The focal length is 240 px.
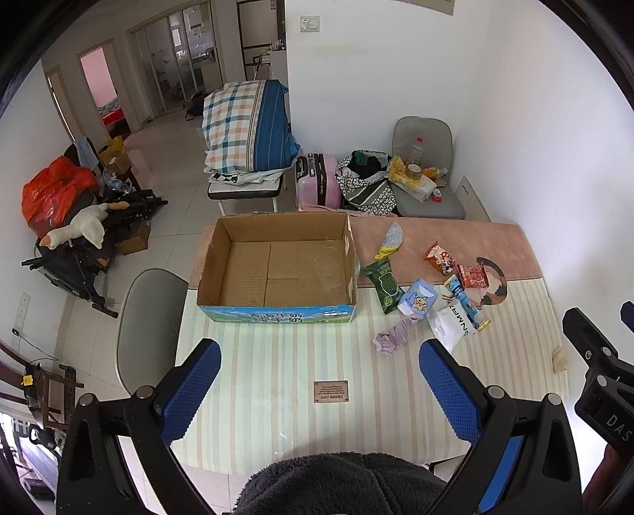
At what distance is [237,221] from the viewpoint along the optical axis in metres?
0.582

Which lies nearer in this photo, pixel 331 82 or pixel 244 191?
pixel 331 82

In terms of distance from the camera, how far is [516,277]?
0.599 meters

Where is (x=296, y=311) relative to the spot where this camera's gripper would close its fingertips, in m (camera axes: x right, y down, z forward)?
(-0.043, 0.047, 0.328)

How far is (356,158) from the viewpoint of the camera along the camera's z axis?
4.068ft

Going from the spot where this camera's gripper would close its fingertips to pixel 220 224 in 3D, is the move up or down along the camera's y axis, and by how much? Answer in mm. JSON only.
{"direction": "up", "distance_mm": 147}

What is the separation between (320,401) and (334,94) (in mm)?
1258

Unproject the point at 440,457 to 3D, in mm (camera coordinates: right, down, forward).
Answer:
(271, 419, 367)

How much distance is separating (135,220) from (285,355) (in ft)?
5.895

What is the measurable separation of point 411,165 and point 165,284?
120.4 cm

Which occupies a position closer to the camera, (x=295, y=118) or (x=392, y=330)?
(x=392, y=330)

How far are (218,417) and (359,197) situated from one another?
111.3 centimetres

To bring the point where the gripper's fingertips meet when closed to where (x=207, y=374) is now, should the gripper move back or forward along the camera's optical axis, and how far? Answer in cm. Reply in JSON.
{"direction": "back", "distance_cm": 3.7}

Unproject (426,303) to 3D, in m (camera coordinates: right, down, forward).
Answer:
(0.254, 0.081, 0.528)

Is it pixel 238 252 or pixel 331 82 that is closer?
pixel 238 252

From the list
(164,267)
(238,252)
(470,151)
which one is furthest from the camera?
(164,267)

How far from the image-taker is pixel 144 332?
443mm

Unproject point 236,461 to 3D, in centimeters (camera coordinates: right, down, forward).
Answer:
(-17.3, 40.7, 37.1)

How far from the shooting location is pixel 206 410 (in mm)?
427

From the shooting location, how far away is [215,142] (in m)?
1.081

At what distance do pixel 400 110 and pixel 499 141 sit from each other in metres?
0.536

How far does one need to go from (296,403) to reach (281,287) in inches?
10.76

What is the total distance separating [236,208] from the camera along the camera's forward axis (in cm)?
168.4

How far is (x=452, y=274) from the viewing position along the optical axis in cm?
60.1

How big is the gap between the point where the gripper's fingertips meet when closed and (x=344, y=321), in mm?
408

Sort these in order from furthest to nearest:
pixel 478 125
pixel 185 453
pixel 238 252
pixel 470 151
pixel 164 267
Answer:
pixel 164 267, pixel 470 151, pixel 478 125, pixel 238 252, pixel 185 453

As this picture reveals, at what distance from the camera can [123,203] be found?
1.297 m
